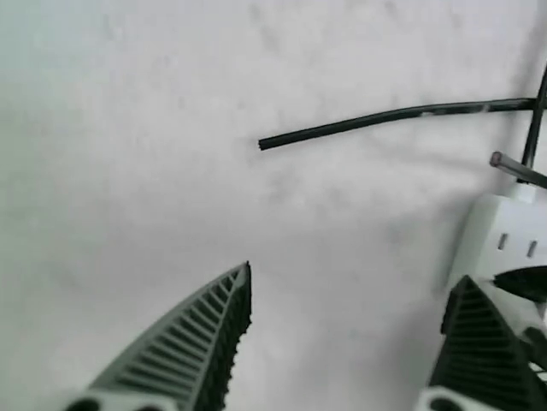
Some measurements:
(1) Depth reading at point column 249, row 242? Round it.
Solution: Estimated at 18 centimetres.
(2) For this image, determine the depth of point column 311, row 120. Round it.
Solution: Maybe 18 centimetres.
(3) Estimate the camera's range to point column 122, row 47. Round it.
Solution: That's 18 centimetres.
